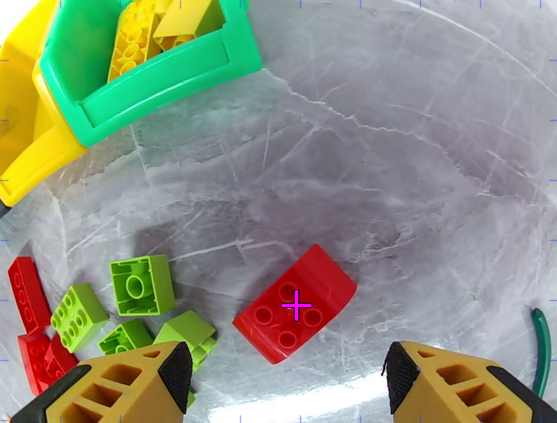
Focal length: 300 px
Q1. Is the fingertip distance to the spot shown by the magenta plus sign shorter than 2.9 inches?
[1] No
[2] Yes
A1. [2] Yes

